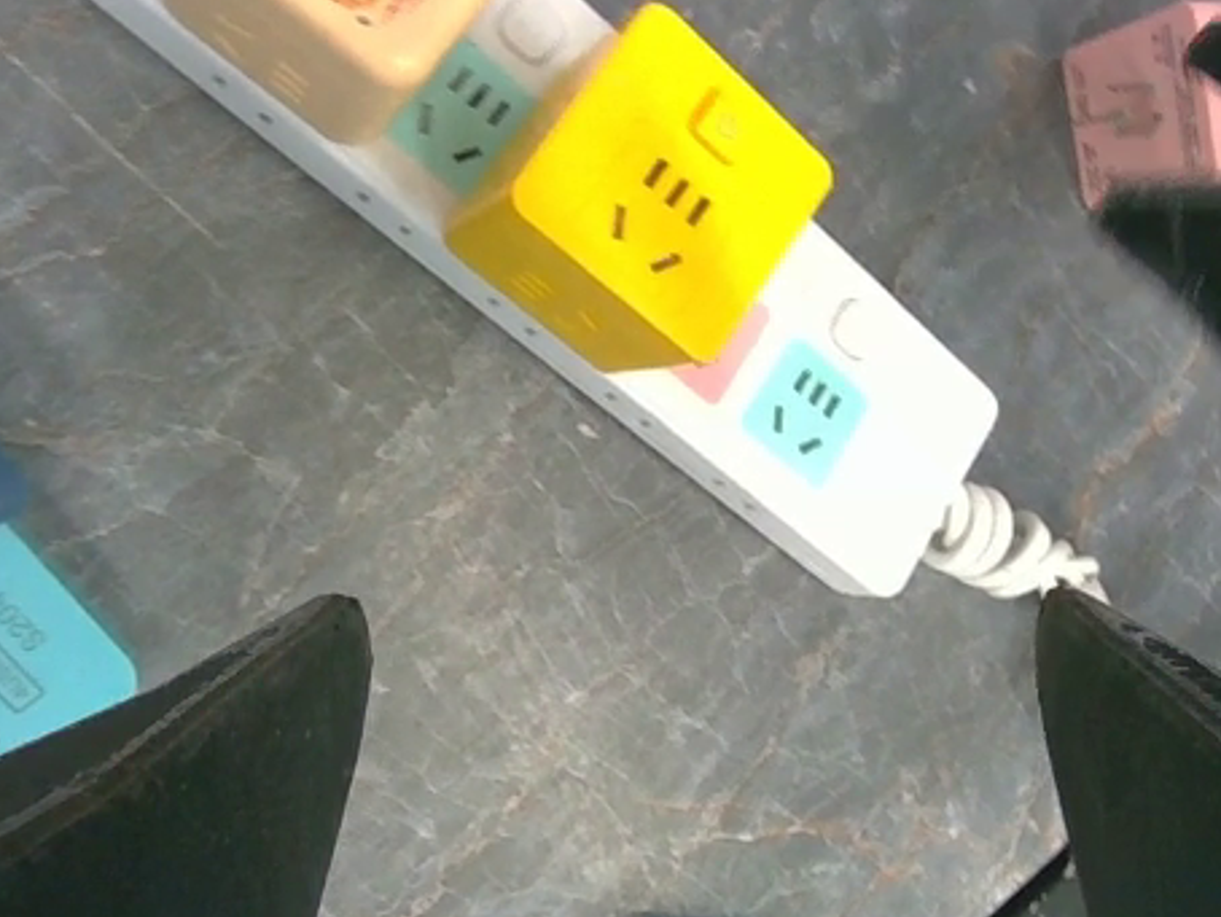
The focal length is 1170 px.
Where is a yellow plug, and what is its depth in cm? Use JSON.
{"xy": [633, 216], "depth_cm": 25.1}
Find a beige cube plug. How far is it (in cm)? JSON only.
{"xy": [1165, 130], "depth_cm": 39.5}
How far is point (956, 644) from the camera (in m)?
0.406
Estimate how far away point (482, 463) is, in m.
0.326
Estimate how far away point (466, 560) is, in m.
0.324
